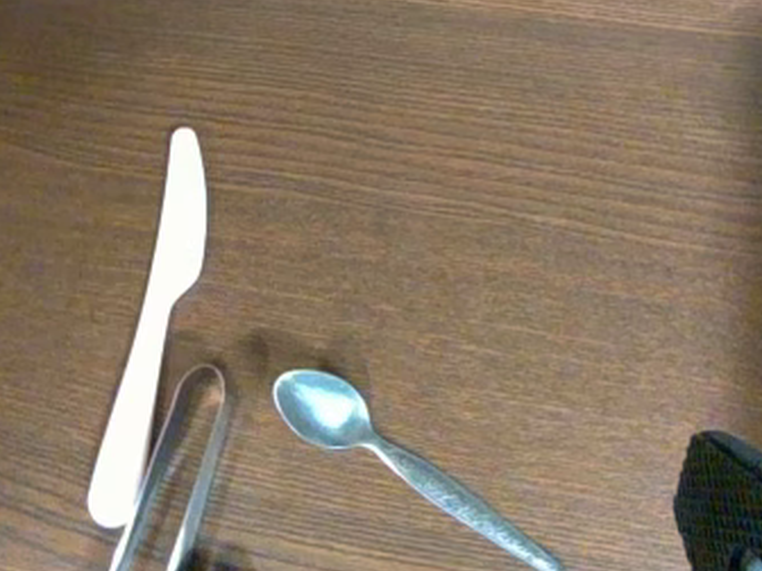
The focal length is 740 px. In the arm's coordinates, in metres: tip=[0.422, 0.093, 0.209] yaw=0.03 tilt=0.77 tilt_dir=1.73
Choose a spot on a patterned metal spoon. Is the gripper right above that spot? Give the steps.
Patterned metal spoon: at (400, 463)
Where the gripper would land: (399, 454)
Error right in the image ~ 0.001 m
Error up in the image ~ -0.004 m
Image right, in the arm's axes = (cos(yaw), sin(yaw)) = (cos(0.03), sin(0.03)) = (1.000, 0.030)
Image up, in the arm's axes = (-sin(yaw), cos(yaw)) = (-0.030, 1.000)
Move = error right * image right + error up * image up = 0.001 * (1.000, 0.030) + (-0.004) * (-0.030, 1.000) = (0.001, -0.004) m
Goal = tip + move = (0.422, 0.093) + (0.001, -0.004) = (0.423, 0.089) m
Length of the move = sqrt(0.001**2 + (-0.004)**2) = 0.004 m
Lined up (within 0.02 m)? 0.004 < 0.02, so yes
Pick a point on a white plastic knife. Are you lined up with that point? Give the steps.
White plastic knife: at (153, 327)
Where the gripper would land: (399, 454)
Error right in the image ~ -0.108 m
Error up in the image ~ 0.053 m
Image right, in the arm's axes = (cos(yaw), sin(yaw)) = (cos(0.03), sin(0.03)) = (1.000, 0.030)
Image up, in the arm's axes = (-sin(yaw), cos(yaw)) = (-0.030, 1.000)
Move = error right * image right + error up * image up = -0.108 * (1.000, 0.030) + 0.053 * (-0.030, 1.000) = (-0.110, 0.050) m
Goal = tip + move = (0.422, 0.093) + (-0.110, 0.050) = (0.312, 0.143) m
Length of the move = sqrt((-0.110)**2 + 0.050**2) = 0.121 m
Lined up (within 0.02 m)? 0.121 >= 0.02, so no
